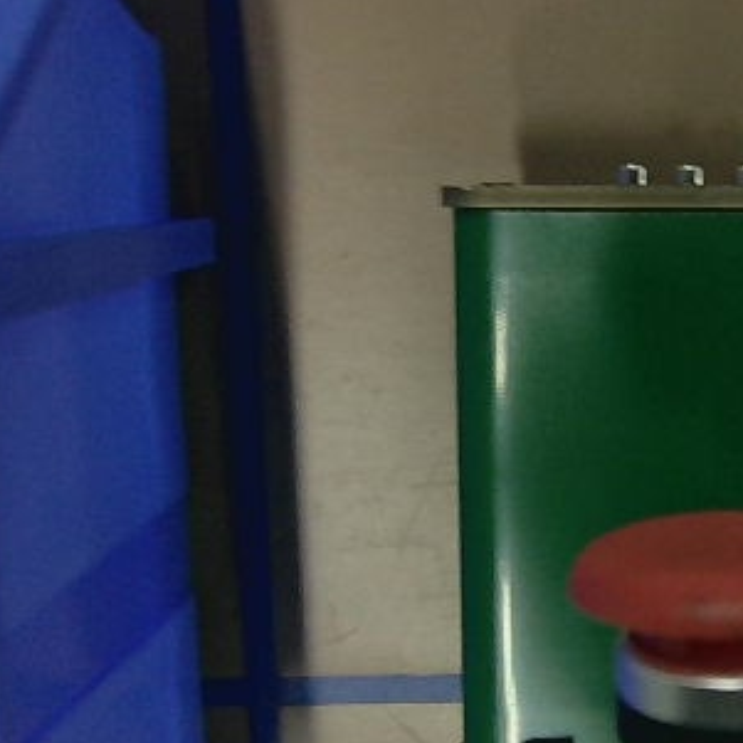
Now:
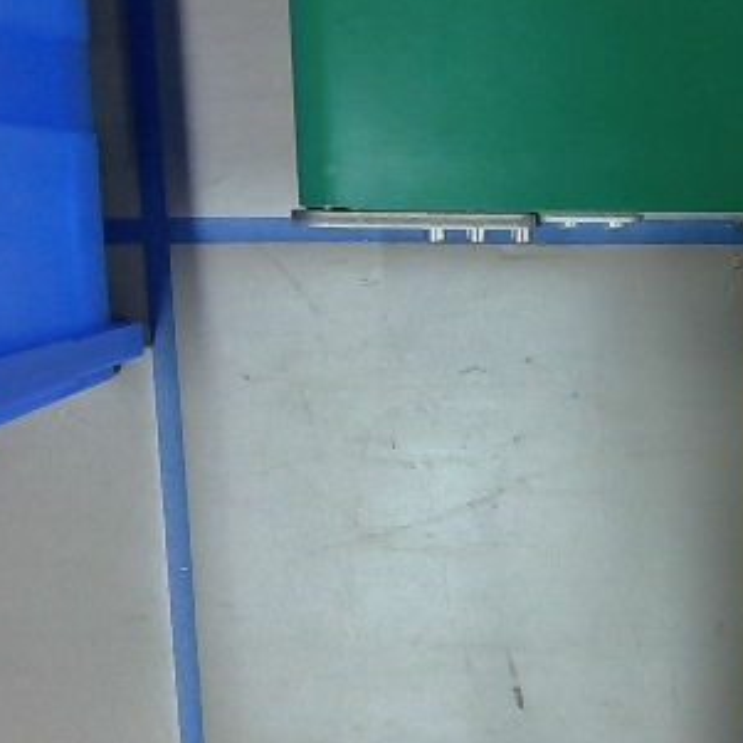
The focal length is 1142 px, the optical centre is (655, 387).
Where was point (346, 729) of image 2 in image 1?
out of view
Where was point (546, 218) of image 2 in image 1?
out of view
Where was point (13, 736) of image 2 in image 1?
out of view
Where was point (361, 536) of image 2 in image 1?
out of view
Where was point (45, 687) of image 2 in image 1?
out of view
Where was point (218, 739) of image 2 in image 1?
out of view
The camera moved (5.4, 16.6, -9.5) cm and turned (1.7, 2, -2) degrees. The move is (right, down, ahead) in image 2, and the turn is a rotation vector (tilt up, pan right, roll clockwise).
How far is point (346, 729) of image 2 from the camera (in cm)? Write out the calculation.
Same point in image 1: out of view, so can't triangulate
Depth: about 49.6 cm
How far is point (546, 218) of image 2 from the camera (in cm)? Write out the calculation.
Same point in image 1: out of view, so can't triangulate
Depth: about 38.4 cm
